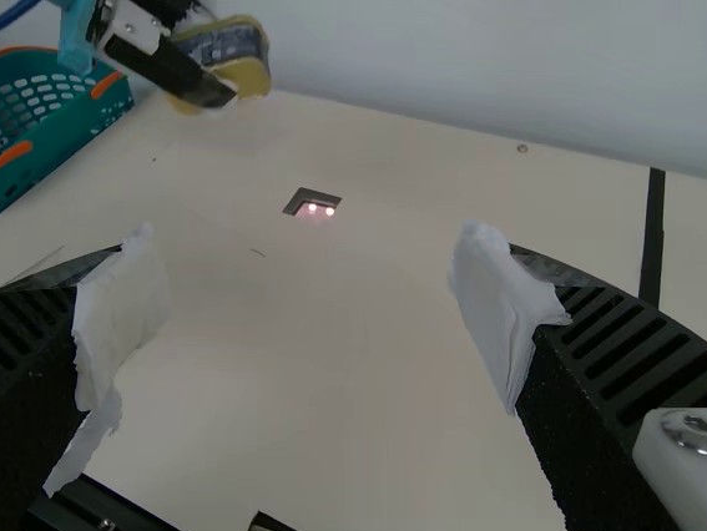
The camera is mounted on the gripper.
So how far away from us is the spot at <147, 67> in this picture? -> 31.8 centimeters
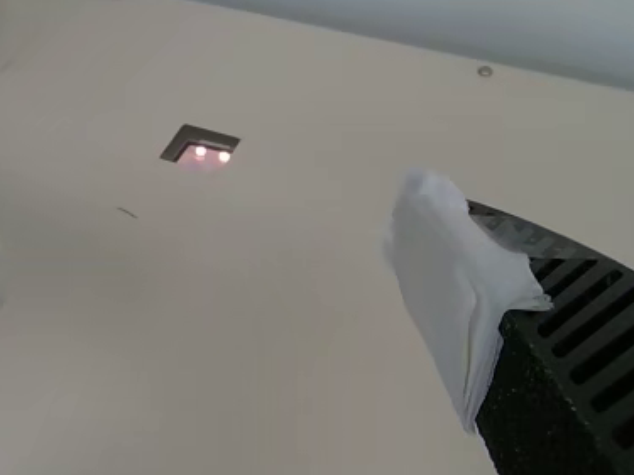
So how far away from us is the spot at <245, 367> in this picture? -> 48.3 centimeters
